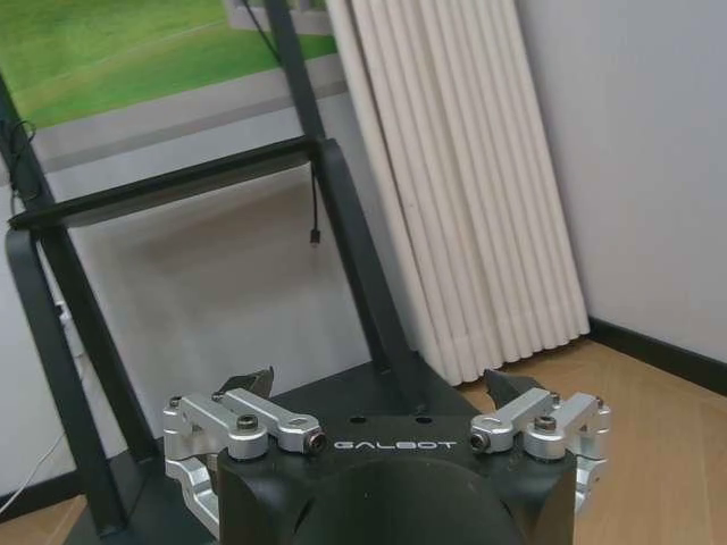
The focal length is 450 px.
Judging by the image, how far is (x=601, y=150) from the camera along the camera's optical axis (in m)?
0.827

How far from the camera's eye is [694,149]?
66.0 cm

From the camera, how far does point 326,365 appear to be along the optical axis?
1.067m

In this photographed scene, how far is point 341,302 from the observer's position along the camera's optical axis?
1052 millimetres

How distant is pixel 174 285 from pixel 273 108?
445 millimetres

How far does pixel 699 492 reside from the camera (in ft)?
1.868

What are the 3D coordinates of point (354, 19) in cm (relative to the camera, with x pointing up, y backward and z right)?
(49.3, -85.3, -0.1)

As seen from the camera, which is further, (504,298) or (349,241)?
(504,298)

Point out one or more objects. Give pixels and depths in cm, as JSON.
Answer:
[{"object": "pale curtain", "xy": [454, 170], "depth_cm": 90.7}]

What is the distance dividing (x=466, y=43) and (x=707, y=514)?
0.850 m

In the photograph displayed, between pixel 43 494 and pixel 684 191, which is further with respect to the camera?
pixel 43 494

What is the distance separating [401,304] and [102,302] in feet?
2.146

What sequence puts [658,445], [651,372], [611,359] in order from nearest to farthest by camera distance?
[658,445], [651,372], [611,359]

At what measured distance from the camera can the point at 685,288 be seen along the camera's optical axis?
0.751 meters

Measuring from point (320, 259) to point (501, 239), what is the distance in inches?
15.82

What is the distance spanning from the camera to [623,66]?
0.727m

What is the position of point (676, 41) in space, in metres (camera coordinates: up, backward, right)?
(0.337, -0.635, 0.464)

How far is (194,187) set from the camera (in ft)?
2.516
